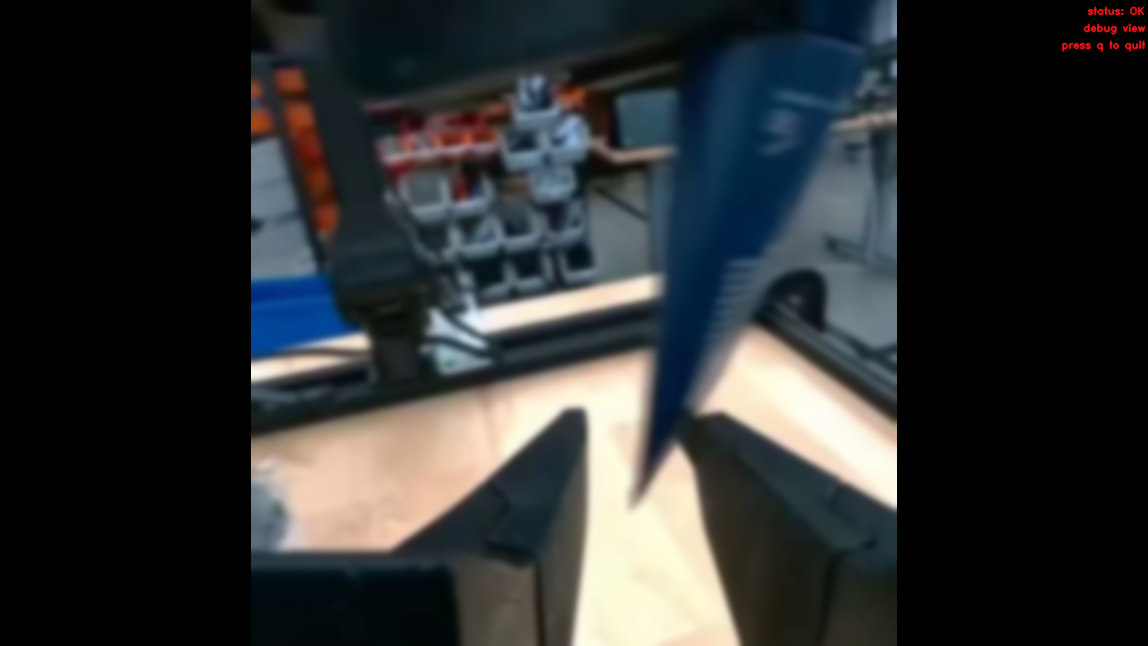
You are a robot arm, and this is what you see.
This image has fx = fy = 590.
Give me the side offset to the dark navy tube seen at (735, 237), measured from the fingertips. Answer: Right: 1.4 cm
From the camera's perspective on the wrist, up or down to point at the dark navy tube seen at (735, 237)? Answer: Up
